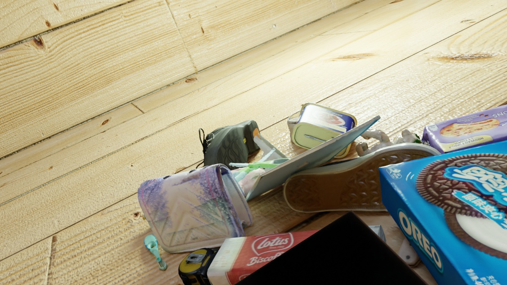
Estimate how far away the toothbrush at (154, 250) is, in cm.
69.6
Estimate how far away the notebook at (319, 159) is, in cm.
64.4
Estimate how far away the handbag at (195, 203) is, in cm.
65.7
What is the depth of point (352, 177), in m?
0.570
